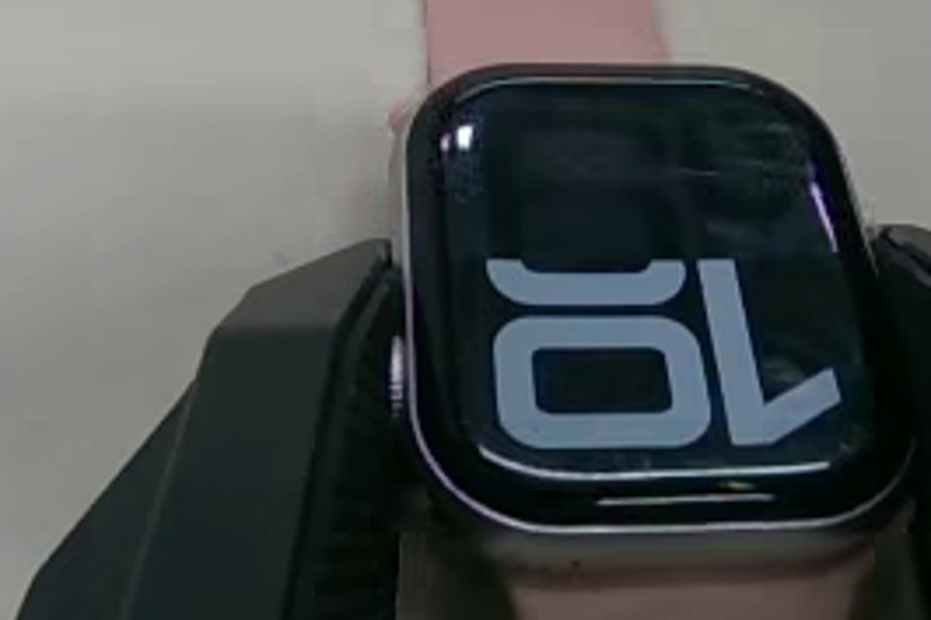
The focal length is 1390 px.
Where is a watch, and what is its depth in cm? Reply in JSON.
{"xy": [652, 394], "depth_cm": 8.8}
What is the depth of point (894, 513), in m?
0.087
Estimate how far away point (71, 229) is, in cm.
11.6
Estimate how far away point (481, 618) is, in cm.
9.6
